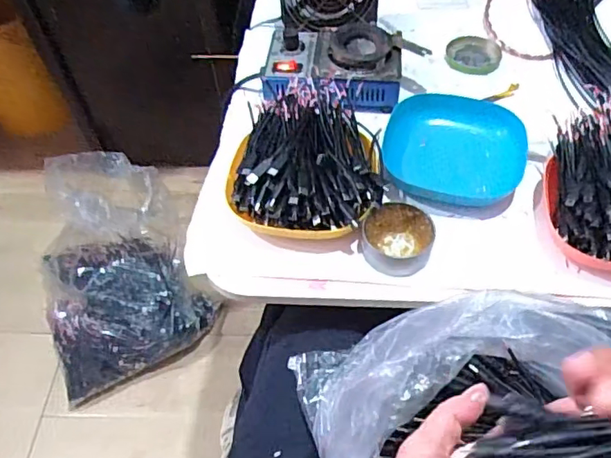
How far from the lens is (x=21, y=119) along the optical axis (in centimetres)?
135.7

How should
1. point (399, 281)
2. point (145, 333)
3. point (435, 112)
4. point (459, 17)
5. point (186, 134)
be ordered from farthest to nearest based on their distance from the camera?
point (186, 134), point (145, 333), point (459, 17), point (435, 112), point (399, 281)

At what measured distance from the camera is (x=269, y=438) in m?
0.463

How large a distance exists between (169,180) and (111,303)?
0.253m

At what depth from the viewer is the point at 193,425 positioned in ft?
3.047

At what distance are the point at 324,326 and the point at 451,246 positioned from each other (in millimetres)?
137

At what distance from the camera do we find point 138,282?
39.24 inches

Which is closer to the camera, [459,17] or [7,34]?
[459,17]

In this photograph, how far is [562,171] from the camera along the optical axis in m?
0.495

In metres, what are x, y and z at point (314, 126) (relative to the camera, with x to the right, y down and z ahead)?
(0.009, -0.097, 0.518)

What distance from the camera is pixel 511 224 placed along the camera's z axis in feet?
1.676

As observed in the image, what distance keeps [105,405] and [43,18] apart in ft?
2.211

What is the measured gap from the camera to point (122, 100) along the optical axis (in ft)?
3.598

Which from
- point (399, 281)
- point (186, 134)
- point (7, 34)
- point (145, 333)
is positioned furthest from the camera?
point (7, 34)

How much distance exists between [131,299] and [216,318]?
0.151 m

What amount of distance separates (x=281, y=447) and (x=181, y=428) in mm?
535

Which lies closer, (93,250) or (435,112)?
(435,112)

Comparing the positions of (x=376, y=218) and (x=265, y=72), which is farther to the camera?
(x=265, y=72)

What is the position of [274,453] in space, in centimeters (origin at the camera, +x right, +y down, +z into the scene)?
(-2.5, 18.3, 44.9)

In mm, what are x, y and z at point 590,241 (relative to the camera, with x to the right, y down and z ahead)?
(236, 11, 443)

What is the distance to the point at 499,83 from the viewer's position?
629mm

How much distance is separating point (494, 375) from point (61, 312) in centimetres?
76.7

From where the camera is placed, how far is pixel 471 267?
48.3 centimetres
